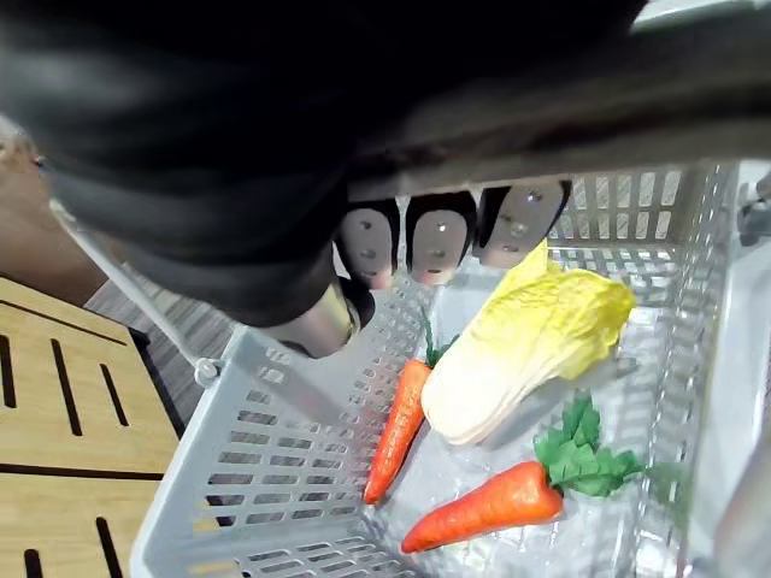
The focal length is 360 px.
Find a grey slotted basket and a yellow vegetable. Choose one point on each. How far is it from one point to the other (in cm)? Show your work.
Grey slotted basket: at (258, 499), depth ~ 24.6 cm
Yellow vegetable: at (549, 322), depth ~ 25.8 cm
Offset in the image plane ~ 23.6 cm
Depth offset = 25.8 - 24.6 = 1.2 cm
Straight-line distance = sqrt(offset in the image plane**2 + depth offset**2) = sqrt(23.6**2 + 1.2**2) = 23.6 cm
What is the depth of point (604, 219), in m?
0.275
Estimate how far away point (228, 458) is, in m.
0.225
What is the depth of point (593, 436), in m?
0.257
